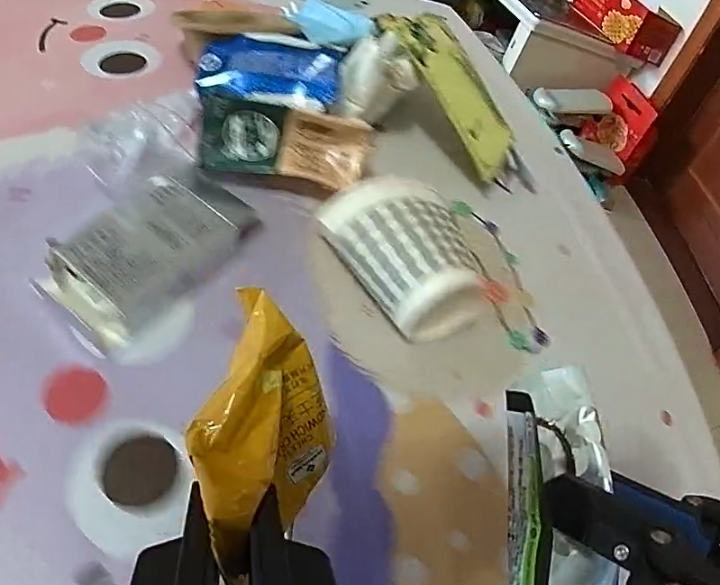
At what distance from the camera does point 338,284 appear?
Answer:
Depth: 35 cm.
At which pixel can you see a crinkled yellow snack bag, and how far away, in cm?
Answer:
260,433, 11 cm
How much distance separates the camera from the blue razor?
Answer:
I can't find the blue razor in this picture.
